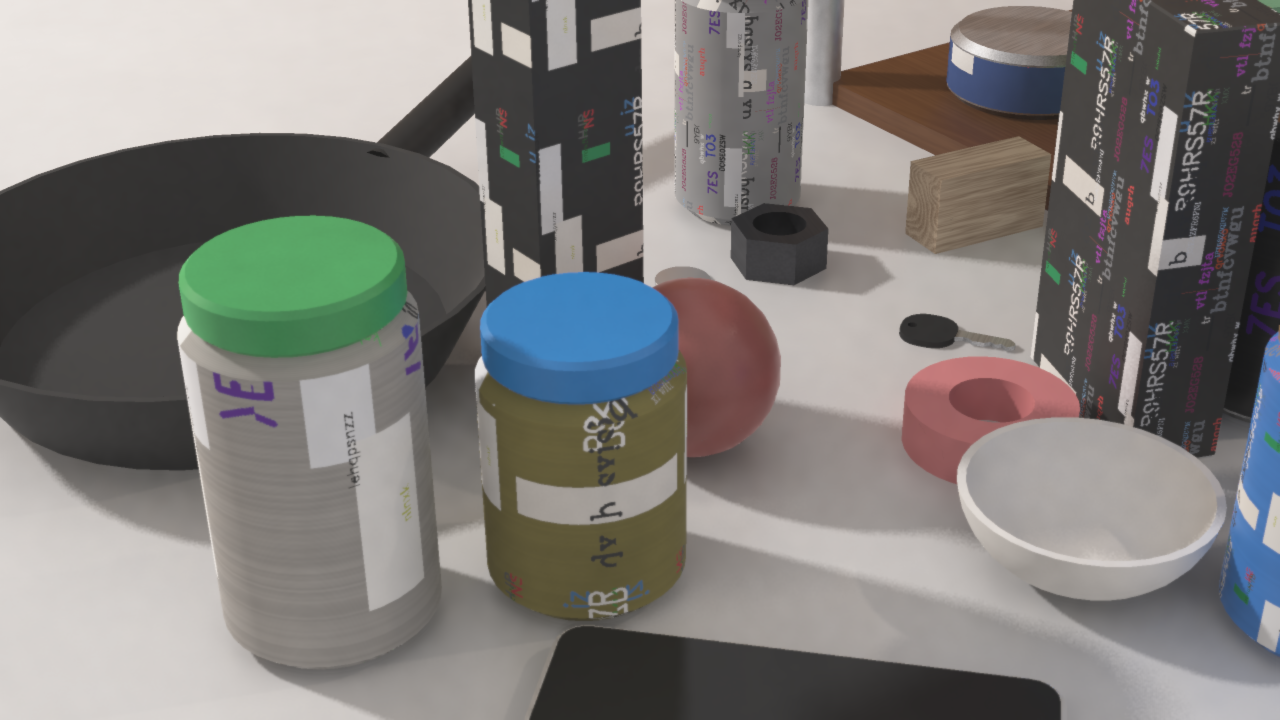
Operator: Give an estimate of the distance between the jar at [311, 438] and the block at [977, 194]. Measure in mm. Leave out the unit.
Robot: 396
Operator: How much distance separates the camera from pixel [201, 472] (mm)? Leave out the unit.
Robot: 533
Operator: Please report the distance between the lens and the bowl at [1089, 506]. Measure in mm. Leave out the unit.
Robot: 618
Operator: What's the camera's distance to the jar at [311, 438] (mm)? Leave out the unit.
Robot: 505
Operator: does the block at [977, 194] sit closer to the lens than pixel [1266, 94] does
Reply YES or NO.
Robot: NO
Operator: The can at [1010, 61]: more than 500 mm from the lens or not? Reply YES or NO.
Robot: YES
Operator: What distance separates the bowl at [1089, 506] from the can at [1010, 61] (mm)? Leave out the unit.
Robot: 340
Operator: Has pixel [680, 471] got more than 300 mm of space between it and the camera? Reply YES or NO.
Robot: YES
